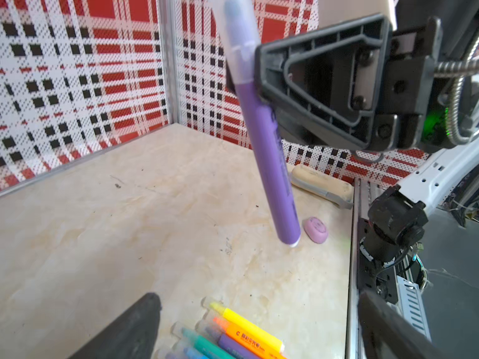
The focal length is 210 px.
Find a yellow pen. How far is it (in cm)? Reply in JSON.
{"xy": [211, 304], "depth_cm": 33.0}
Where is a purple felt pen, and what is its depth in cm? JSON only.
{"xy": [232, 12], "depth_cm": 7.7}
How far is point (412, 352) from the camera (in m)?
0.063
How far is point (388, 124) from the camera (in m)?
0.115
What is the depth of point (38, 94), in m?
0.481
